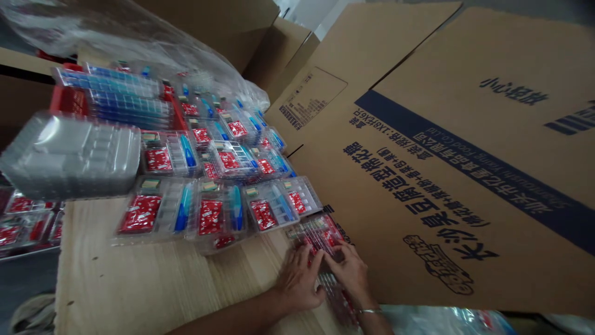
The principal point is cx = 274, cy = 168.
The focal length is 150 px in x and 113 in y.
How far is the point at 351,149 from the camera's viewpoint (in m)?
0.450

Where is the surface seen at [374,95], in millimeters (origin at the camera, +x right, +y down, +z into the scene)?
(273, -263, 401)

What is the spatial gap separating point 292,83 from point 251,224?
763 mm

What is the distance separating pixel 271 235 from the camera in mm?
419

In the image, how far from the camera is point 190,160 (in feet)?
1.133

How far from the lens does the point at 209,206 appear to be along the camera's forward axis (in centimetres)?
28.5

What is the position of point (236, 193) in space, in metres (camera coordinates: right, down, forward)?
(-0.087, 0.079, 0.342)

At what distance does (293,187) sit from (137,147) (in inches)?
14.98

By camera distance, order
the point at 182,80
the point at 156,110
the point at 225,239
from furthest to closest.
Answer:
1. the point at 182,80
2. the point at 156,110
3. the point at 225,239

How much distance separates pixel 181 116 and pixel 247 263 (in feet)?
1.864

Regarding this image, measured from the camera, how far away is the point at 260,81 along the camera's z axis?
90.7cm

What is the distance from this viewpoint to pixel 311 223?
1.413 ft

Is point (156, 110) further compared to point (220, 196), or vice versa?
point (156, 110)

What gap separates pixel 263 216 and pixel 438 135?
45.8cm

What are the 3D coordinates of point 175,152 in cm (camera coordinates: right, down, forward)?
(-24.2, -5.2, 36.1)

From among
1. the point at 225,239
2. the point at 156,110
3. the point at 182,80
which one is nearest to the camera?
the point at 225,239

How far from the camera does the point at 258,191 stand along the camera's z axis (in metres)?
0.393

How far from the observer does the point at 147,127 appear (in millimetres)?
378

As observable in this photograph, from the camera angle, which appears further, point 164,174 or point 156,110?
point 156,110

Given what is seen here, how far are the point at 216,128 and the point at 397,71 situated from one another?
1.084 m

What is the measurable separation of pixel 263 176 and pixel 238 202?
0.484ft

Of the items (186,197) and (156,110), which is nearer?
(186,197)

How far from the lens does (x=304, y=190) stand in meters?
0.461
